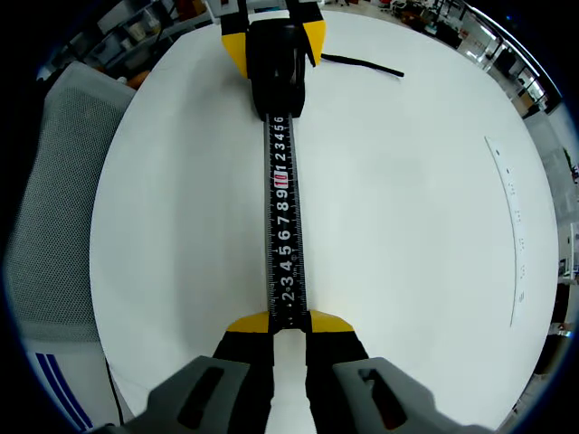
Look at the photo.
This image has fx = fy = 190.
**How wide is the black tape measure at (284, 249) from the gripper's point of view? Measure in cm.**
Looks like 2.3 centimeters.

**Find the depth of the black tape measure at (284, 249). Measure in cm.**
It's roughly 12.1 centimeters from the lens.

